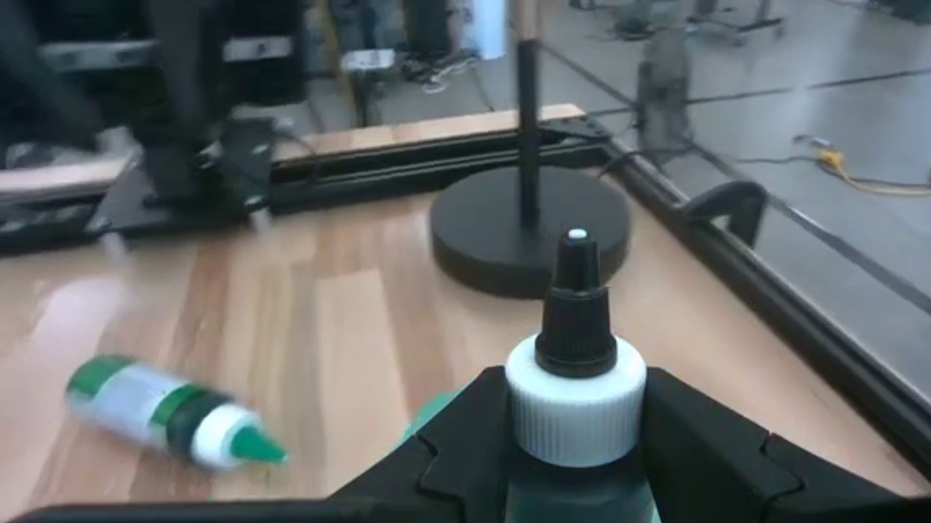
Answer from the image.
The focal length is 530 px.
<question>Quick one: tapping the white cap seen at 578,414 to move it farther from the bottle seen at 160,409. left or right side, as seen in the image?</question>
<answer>left</answer>
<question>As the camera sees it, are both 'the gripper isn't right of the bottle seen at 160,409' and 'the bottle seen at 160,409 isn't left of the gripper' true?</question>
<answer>no</answer>
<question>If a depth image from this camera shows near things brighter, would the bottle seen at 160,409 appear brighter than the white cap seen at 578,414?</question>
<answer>no</answer>
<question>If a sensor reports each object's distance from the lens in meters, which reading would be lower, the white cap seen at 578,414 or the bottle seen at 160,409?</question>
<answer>the white cap</answer>
